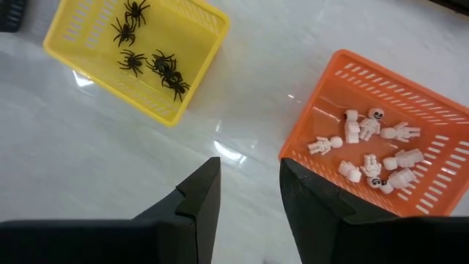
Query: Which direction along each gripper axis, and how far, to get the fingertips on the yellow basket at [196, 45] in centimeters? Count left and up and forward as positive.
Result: 5, 5, 18
